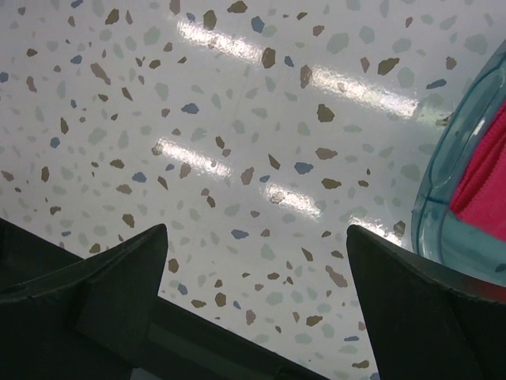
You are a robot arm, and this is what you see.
Is the pink towel at pixel 478,202 on the gripper's right or left side? right
Along the line the hand is pointing, how far ahead of the fingertips does the pink towel at pixel 478,202 lie? ~84 mm
